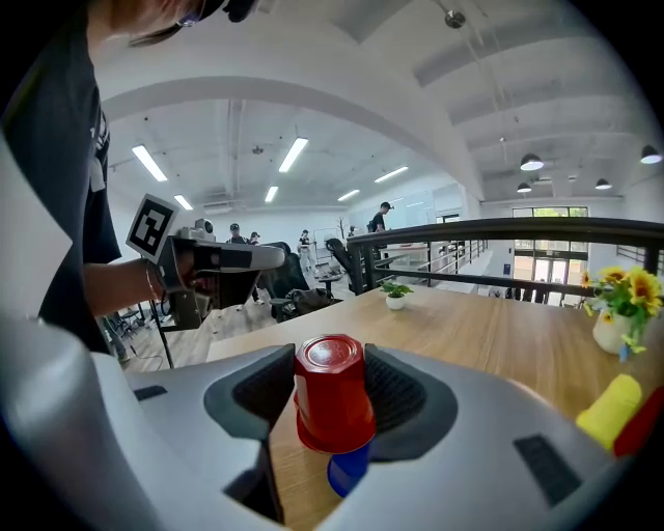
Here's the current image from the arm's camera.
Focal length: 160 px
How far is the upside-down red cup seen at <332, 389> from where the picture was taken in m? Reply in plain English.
Roughly 0.08 metres.
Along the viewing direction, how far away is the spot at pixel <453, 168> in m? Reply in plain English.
Around 2.35 metres.
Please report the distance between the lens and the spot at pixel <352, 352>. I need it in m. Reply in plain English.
0.10 metres from the camera.
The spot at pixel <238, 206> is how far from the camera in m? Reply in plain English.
That's 5.00 metres.
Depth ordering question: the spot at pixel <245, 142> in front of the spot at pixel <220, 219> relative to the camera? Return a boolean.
True
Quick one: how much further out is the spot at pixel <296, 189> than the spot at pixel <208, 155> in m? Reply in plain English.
About 2.91 metres further away.
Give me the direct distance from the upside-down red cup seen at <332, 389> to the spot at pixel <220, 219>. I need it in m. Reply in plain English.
Around 6.47 metres, point to point.
